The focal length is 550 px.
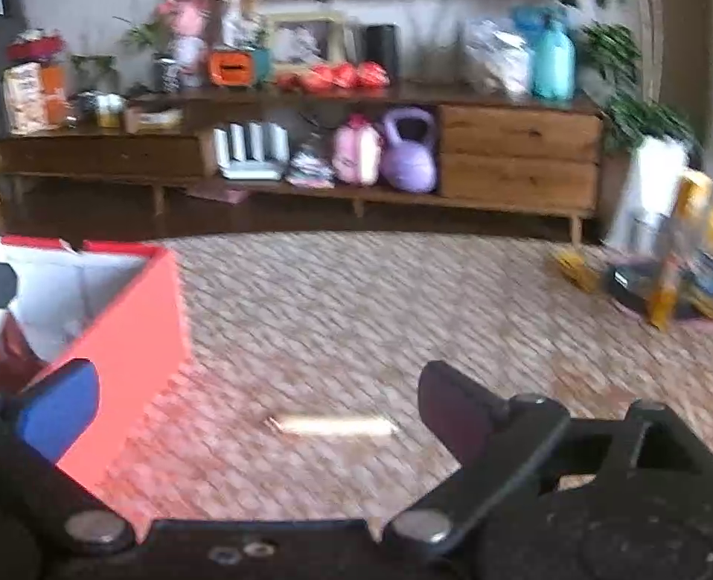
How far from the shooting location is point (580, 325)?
20.19 inches

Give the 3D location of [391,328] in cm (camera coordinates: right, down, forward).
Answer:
(3.3, 3.6, 52.0)

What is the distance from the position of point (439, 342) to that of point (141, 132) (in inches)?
69.47

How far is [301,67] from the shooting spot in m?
1.847

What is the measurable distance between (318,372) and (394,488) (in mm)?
140

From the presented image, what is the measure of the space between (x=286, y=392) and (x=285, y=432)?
46 millimetres

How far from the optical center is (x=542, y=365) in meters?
0.463

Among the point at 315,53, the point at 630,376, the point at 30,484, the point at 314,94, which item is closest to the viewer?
the point at 30,484

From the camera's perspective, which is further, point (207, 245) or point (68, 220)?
point (68, 220)

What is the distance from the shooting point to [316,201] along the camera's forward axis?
6.905 feet

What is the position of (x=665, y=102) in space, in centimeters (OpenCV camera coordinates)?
(102.5, -56.2, 152.0)

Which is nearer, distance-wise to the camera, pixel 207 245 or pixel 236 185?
pixel 207 245

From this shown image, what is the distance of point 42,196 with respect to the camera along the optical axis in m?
2.273

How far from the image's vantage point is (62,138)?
1996 mm

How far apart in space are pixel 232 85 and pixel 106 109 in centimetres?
57.1

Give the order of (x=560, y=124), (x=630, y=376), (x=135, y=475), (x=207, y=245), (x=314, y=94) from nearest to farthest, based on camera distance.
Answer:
(x=135, y=475), (x=630, y=376), (x=207, y=245), (x=560, y=124), (x=314, y=94)

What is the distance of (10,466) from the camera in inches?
2.50

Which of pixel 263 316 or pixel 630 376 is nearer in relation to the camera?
pixel 630 376

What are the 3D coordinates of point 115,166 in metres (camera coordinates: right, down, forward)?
(-0.937, -0.480, 1.993)

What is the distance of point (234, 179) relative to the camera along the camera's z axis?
193.6 cm

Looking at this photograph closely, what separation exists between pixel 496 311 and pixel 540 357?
0.270 feet

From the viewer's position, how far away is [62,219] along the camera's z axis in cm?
204.7

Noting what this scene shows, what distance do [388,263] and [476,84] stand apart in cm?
118.0
